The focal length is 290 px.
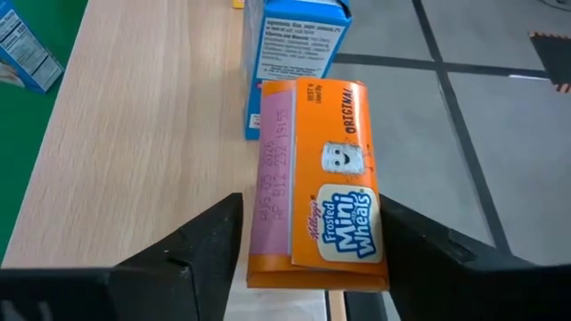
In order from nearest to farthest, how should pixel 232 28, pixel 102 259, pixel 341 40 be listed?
1. pixel 341 40
2. pixel 102 259
3. pixel 232 28

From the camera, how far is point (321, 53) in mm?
141

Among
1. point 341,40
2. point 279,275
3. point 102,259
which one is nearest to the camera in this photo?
point 279,275

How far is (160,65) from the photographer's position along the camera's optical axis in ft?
0.818

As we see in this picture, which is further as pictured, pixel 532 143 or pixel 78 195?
pixel 532 143

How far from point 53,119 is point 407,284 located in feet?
0.842

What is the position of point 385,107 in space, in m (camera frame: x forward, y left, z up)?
(1.498, -0.529, 0.263)

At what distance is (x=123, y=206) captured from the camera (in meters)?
0.200

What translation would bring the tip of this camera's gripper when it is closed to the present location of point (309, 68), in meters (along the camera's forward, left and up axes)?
(0.040, -0.002, 0.065)

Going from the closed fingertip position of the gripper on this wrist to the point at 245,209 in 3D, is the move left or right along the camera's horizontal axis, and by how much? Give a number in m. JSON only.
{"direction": "left", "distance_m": 0.038}

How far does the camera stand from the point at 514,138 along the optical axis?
155.6 centimetres

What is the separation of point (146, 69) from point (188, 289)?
0.234 metres

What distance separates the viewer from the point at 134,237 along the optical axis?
193mm

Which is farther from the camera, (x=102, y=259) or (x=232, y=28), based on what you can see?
(x=232, y=28)

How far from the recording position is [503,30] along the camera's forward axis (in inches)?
76.12

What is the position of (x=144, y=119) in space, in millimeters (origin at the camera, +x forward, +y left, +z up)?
(227, 110, 30)

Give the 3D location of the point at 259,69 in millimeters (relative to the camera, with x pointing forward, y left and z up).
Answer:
(150, 13, 46)

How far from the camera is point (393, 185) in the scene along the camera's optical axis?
51.97 inches

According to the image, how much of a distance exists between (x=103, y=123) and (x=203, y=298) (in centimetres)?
20.3

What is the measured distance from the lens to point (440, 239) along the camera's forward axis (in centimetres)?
6.9

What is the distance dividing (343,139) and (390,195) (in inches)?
51.13

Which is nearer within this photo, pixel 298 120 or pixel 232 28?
pixel 298 120

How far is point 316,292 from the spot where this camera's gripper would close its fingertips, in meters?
0.116

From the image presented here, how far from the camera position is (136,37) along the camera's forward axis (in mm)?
258

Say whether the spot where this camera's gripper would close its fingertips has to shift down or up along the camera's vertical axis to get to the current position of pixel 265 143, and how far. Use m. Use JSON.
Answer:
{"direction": "up", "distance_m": 0.023}

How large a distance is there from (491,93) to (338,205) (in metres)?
2.015

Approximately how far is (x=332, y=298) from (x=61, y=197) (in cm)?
20.0
